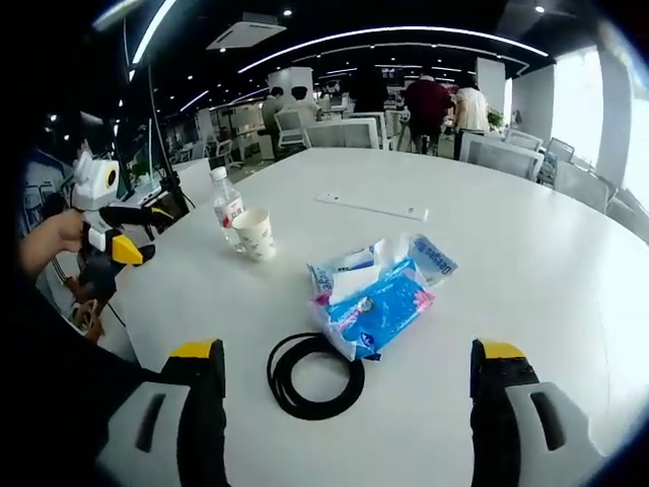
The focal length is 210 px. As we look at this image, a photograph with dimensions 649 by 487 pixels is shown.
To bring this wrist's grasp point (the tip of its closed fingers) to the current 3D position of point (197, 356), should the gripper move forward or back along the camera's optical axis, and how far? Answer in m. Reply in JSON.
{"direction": "back", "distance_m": 0.055}

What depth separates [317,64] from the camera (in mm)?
3997

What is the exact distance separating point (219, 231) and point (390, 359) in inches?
19.97

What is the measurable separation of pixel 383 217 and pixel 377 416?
1.320 ft

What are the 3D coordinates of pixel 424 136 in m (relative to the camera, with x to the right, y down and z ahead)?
(1.087, -1.468, 2.456)

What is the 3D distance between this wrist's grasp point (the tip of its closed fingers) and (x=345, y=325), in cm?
9.4

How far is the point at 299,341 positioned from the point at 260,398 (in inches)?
3.81

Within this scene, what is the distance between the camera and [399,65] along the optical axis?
2.35 m

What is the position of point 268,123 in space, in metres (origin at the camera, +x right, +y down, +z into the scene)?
(-1.328, -2.181, 3.190)

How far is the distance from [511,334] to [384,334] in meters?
0.20

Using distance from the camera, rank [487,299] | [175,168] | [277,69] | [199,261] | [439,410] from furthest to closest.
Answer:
[277,69] > [175,168] > [199,261] > [487,299] > [439,410]

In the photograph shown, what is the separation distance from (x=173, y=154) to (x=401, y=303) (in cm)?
551.9

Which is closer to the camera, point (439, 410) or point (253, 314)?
point (439, 410)

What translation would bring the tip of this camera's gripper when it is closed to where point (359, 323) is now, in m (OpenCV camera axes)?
(0.007, 0.029, 0.097)

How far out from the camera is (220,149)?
378.8 centimetres

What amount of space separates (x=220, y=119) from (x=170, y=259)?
18.474 feet

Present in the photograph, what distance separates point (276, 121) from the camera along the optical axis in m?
2.95

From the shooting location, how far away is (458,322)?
0.26m

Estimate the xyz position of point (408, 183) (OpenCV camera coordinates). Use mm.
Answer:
(208, -202, 645)

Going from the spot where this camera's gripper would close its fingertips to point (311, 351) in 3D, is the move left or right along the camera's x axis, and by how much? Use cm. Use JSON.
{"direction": "left", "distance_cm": 5.0}

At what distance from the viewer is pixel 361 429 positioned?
6.55 inches

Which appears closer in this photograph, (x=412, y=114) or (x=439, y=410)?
(x=439, y=410)

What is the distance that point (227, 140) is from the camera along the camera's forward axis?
12.595 feet

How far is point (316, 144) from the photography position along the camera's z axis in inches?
47.11

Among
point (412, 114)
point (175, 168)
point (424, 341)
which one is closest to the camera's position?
point (424, 341)

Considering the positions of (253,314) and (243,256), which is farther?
(243,256)

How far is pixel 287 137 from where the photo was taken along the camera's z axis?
306.4cm
